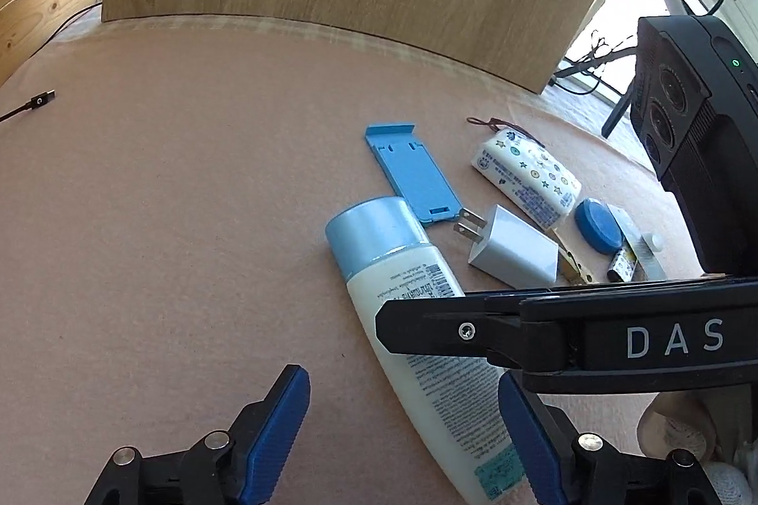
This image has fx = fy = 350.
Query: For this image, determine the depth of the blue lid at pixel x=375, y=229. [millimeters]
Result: 143
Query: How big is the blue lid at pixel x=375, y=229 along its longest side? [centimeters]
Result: 4.0
